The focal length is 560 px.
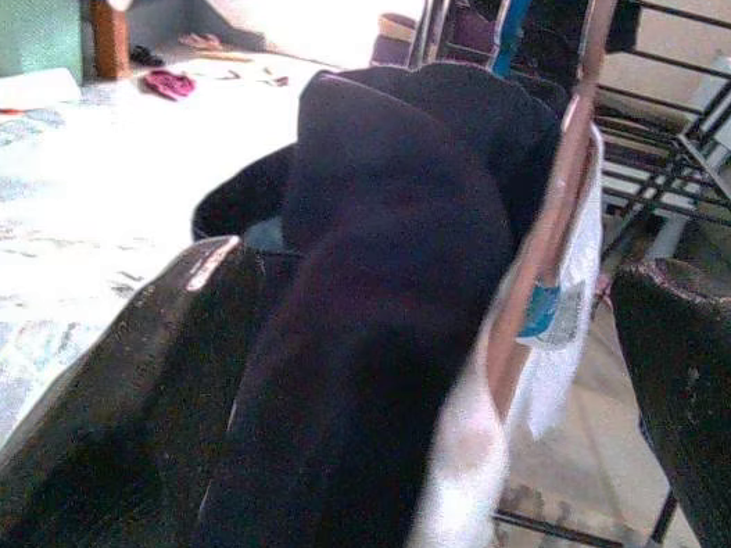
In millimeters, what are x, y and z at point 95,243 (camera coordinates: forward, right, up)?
(1294, -615, 71)

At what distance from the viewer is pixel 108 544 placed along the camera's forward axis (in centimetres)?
6.1

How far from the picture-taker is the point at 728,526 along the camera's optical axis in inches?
2.78

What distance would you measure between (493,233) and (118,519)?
10.4cm

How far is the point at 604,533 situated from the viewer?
3.088 feet

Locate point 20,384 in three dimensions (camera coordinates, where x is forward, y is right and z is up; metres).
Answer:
(0.963, -0.579, -0.185)

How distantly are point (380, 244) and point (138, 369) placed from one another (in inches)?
3.34

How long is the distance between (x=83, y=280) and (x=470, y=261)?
1219 mm

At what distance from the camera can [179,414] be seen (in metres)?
0.068

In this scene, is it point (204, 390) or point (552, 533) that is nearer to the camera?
point (204, 390)

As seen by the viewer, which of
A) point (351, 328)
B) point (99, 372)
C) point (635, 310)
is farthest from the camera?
point (351, 328)

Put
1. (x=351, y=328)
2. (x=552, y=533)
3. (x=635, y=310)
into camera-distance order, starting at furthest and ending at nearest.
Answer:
(x=552, y=533) → (x=351, y=328) → (x=635, y=310)

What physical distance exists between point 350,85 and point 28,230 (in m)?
1.359

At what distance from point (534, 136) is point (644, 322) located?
0.322 feet

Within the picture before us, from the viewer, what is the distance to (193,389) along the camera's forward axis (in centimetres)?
7.2

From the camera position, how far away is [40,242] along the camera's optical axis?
4.144 feet

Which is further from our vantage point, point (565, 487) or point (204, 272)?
point (565, 487)

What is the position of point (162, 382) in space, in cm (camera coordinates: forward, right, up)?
(6.4, -2.3, -1.2)

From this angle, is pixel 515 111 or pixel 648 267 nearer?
pixel 648 267

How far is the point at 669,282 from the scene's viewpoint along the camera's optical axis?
8.6 cm

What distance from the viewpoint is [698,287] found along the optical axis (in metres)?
0.082

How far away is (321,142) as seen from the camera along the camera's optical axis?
161mm

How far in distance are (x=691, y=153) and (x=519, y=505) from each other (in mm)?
714
